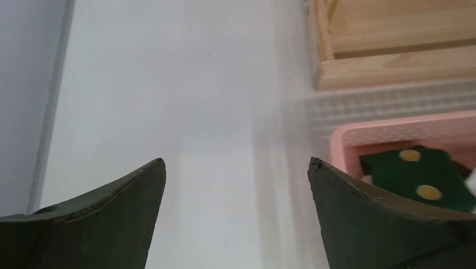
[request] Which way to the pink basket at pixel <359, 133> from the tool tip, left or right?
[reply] right
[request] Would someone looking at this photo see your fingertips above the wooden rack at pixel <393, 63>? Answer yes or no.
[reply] No
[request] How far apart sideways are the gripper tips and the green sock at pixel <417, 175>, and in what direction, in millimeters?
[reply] right 175
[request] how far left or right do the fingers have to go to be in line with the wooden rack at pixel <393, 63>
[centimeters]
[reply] right 17.3
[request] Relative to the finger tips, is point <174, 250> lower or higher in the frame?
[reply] Lower
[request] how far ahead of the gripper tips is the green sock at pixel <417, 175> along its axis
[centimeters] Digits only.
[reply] 3.5
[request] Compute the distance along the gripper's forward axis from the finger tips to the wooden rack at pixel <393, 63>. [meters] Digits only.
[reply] 0.149
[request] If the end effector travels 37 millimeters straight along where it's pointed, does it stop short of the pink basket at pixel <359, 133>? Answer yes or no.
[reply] Yes
